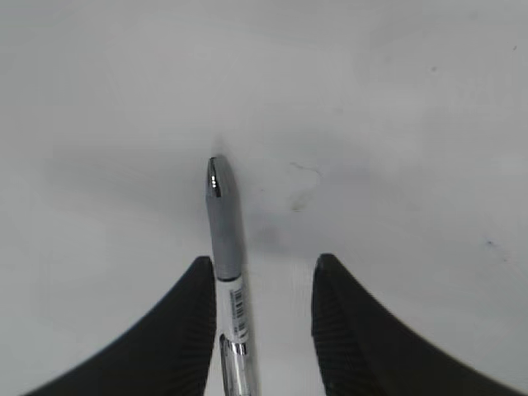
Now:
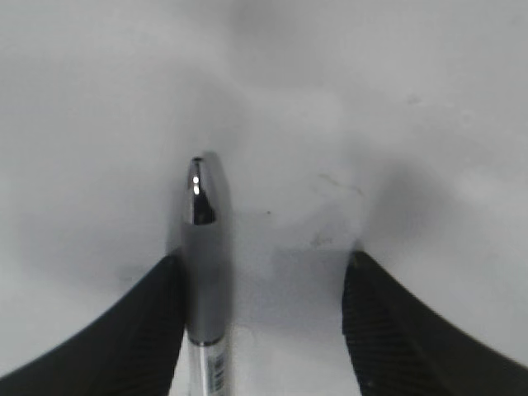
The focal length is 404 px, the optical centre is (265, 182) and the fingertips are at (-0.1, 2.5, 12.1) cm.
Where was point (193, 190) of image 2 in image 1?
[211, 184]
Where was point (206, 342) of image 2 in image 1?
[228, 279]
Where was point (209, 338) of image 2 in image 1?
[229, 276]
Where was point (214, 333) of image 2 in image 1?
[233, 273]
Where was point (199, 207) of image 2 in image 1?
[215, 190]
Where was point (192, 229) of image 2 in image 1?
[212, 200]
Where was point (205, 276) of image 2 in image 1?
[222, 231]
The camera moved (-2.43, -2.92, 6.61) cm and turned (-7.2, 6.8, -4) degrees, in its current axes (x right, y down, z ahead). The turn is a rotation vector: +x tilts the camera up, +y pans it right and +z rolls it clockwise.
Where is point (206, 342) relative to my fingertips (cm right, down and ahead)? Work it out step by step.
Same point in image 1: (228, 279)
Lens distortion: small
Corrected for the turn = (228, 279) rotated by (7.2, -6.8, 4) degrees = (175, 223)
Parallax in y = 223 - 342 = -119 px
Pixels from centre = 223 - 182 = 41 px
Depth = (focal length × move down - pixels from centre × move ahead) / parallax = (404 × (-2.92) - 41 × 6.61) / (-119) = (-1179.68 - 271.01) / (-119) = -1450.69 / (-119) = 12.2 cm
Right of the camera = (x - centre x) × depth / focal length = (206 - 265) × 12.2 / 404 = -1.8 cm
Down from the camera = (y - centre y) × depth / focal length = (342 - 182) × 12.2 / 404 = 4.8 cm
From the fingertips = (right, down, depth) - fingertips = (-1.8, 4.8, 12.2) - (-0.1, 2.5, 12.1) = (-1.7, 2.3, 0.1) cm
Would closing now pinch that exact spot? no
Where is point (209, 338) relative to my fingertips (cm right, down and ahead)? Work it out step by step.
Same point in image 1: (229, 276)
Lens distortion: small
Corrected for the turn = (229, 276) rotated by (7.2, -6.8, 4) degrees = (176, 221)
Parallax in y = 221 - 338 = -117 px
Pixels from centre = 221 - 182 = 39 px
Depth = (focal length × move down - pixels from centre × move ahead) / parallax = (404 × (-2.92) - 39 × 6.61) / (-117) = (-1179.68 - 257.79) / (-117) = -1437.47 / (-117) = 12.3 cm
Right of the camera = (x - centre x) × depth / focal length = (209 - 265) × 12.3 / 404 = -1.7 cm
Down from the camera = (y - centre y) × depth / focal length = (338 - 182) × 12.3 / 404 = 4.7 cm
From the fingertips = (right, down, depth) - fingertips = (-1.7, 4.7, 12.3) - (-0.1, 2.5, 12.1) = (-1.6, 2.2, 0.2) cm
Would closing now pinch that exact spot? no
